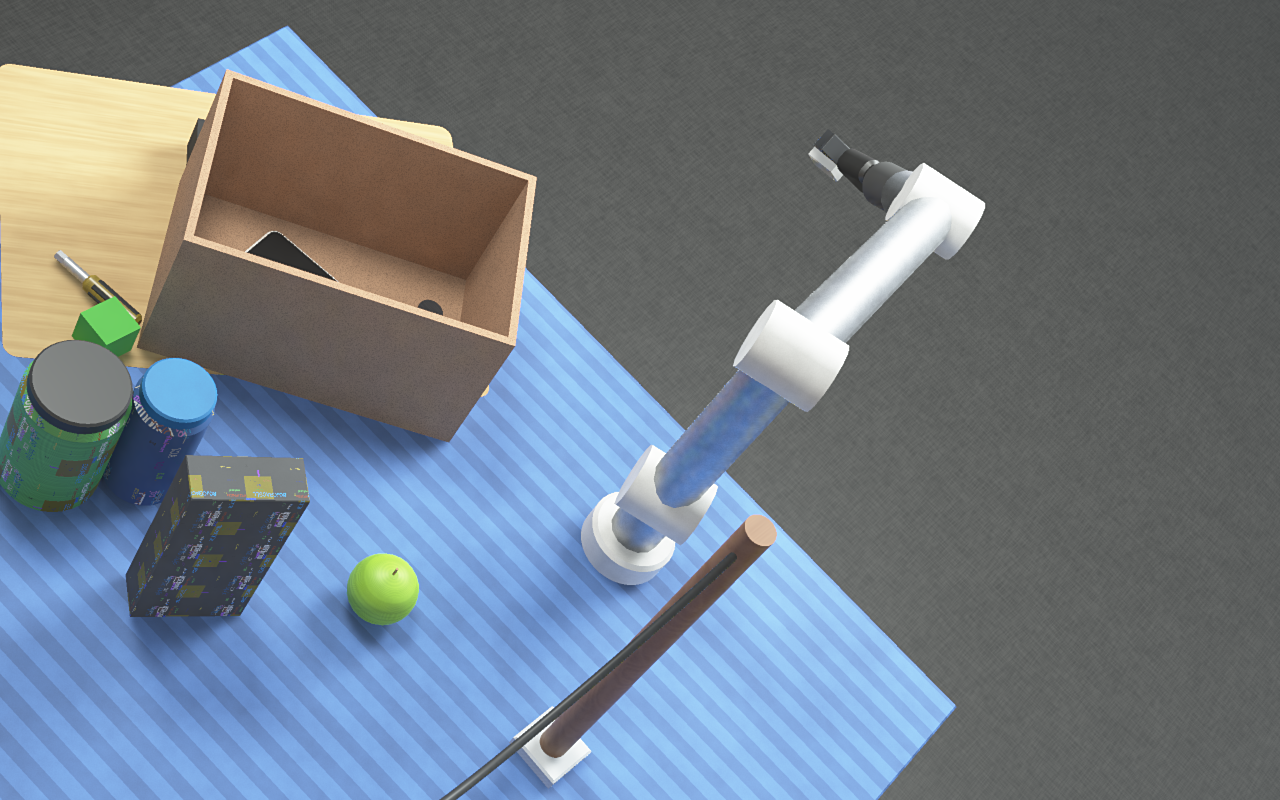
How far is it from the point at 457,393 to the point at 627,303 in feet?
4.375

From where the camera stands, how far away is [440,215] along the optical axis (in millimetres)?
2018

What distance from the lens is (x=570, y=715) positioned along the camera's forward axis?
178.8 centimetres

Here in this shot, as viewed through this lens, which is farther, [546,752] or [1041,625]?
[1041,625]

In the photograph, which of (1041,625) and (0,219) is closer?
(0,219)

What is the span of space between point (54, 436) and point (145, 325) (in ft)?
0.735

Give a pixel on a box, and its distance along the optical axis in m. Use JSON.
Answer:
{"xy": [216, 535], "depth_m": 1.662}

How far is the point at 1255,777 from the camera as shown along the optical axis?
128.74 inches

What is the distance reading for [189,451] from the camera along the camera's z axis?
5.762 feet

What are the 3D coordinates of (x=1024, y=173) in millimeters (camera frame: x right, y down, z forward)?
(694, -409, 3807)

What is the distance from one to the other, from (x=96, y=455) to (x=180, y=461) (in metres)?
0.076

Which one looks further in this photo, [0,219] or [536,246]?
[536,246]

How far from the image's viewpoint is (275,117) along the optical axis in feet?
6.308

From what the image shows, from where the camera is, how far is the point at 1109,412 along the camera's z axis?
356.8cm

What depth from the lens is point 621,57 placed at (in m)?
3.523

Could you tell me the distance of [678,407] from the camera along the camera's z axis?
317.2cm

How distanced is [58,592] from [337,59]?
1.658 m

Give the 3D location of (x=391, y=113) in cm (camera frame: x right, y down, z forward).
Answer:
(-38.2, -44.0, 324.1)
